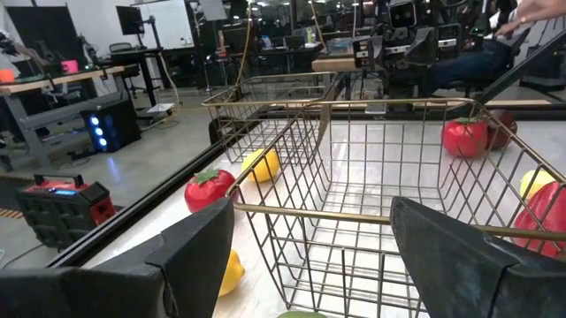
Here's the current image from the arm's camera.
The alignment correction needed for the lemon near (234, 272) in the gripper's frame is six centimetres to the left and thirteen centimetres down.
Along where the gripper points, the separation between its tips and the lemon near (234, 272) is eleven centimetres.
